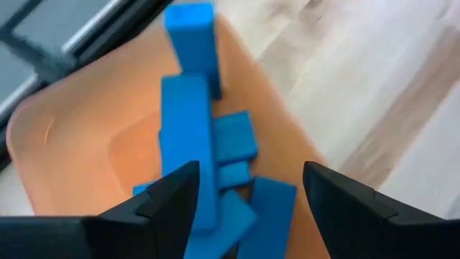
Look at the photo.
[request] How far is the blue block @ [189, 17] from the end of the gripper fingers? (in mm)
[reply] 86
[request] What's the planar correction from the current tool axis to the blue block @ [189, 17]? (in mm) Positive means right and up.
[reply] [-33, 70]
